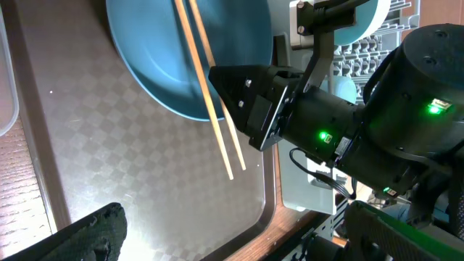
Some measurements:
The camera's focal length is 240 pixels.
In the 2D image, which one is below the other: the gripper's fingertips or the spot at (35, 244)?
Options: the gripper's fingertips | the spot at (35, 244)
the spot at (35, 244)
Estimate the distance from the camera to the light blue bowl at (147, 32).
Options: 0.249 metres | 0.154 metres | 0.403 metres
0.249 metres
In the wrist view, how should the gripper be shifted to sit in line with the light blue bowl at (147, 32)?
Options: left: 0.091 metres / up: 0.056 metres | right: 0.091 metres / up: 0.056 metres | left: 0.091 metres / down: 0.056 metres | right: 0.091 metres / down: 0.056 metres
left: 0.091 metres / up: 0.056 metres
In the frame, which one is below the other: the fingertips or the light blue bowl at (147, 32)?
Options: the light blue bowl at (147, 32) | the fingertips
the fingertips
